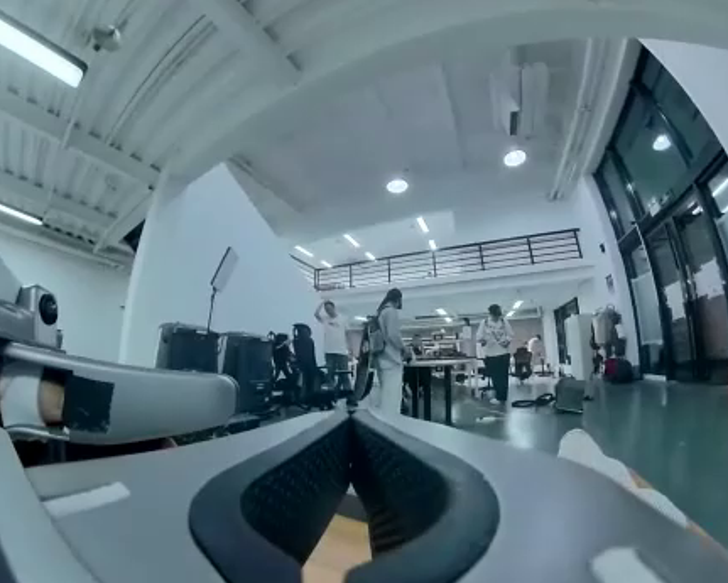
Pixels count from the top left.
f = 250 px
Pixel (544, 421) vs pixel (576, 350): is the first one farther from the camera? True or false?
False.

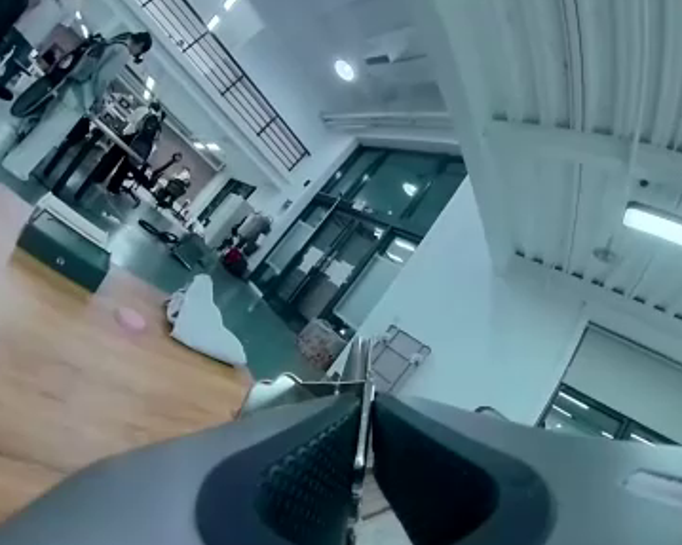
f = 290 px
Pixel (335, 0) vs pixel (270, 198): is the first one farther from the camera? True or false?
False.

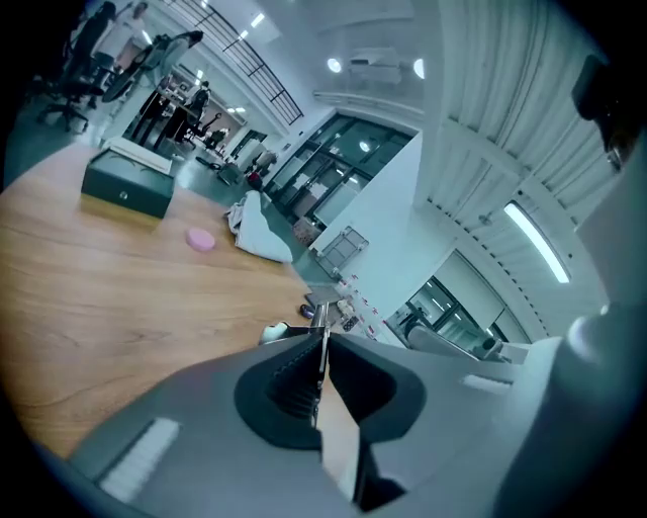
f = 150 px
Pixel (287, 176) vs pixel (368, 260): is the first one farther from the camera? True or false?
True.

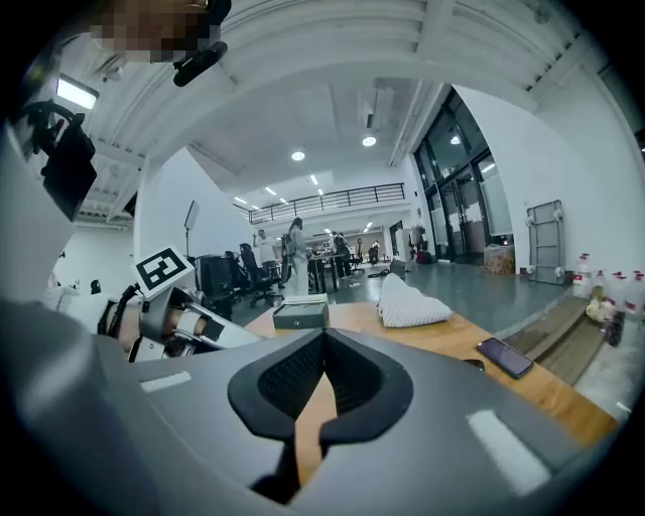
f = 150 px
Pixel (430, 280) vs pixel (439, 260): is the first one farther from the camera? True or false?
False.

